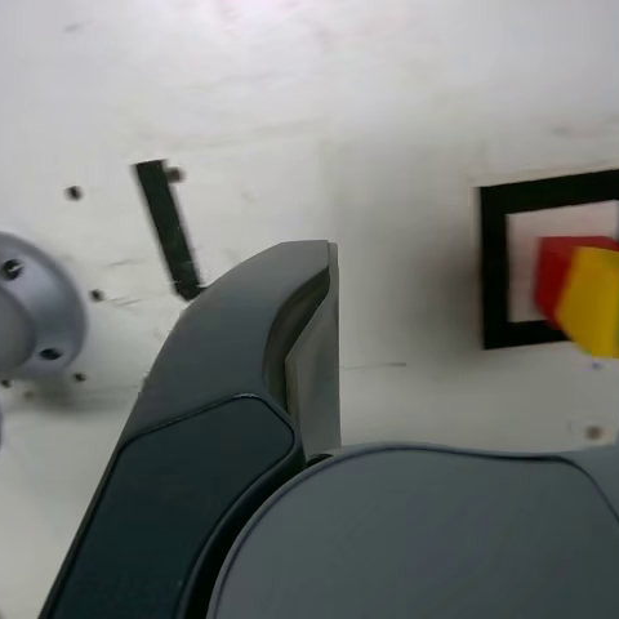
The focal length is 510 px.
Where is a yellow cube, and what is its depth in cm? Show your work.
Location: (591, 303)
Edges: (592, 353), (595, 247)
Apparent size = √((595 − 592)² + (353 − 247)²) = 106 px
Real size ≈ 5.1 cm
Depth = focal length × real size ÷ apparent size = 510 × 5.1 ÷ 106 = 24.5 cm
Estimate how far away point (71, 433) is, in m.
0.395
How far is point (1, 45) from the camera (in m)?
0.268
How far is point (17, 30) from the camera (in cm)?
26.4
